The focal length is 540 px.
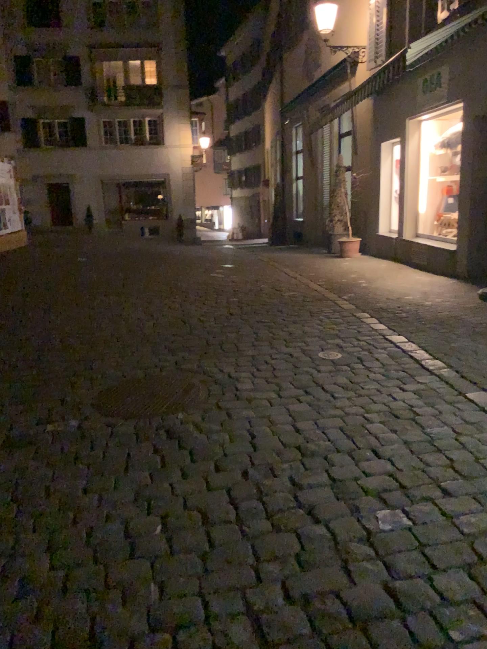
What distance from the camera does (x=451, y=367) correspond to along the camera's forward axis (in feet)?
12.7

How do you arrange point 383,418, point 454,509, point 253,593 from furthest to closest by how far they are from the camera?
point 383,418
point 454,509
point 253,593

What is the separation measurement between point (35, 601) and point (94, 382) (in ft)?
6.66

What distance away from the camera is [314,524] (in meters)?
2.19

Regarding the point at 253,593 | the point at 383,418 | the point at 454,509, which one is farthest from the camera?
the point at 383,418

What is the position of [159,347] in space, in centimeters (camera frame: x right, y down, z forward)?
(-70, 25, 455)

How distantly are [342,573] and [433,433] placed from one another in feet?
4.06

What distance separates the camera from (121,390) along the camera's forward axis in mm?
3623

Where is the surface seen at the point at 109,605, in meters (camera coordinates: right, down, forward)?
(-0.45, 0.97, 1.81)

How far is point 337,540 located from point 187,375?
2.01 metres

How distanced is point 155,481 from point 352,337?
2668 mm

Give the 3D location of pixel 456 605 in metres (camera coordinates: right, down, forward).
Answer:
(0.70, 0.94, 1.75)

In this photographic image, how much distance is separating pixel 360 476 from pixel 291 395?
3.46 feet

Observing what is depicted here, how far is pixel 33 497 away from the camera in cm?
244

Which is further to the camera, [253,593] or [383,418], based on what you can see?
[383,418]

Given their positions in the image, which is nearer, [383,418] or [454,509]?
[454,509]

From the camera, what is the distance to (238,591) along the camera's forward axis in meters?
1.87

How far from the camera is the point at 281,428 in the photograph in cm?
306

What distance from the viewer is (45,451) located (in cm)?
284

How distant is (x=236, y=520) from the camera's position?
2.26 meters

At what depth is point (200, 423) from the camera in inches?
123

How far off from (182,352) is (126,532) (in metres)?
2.29
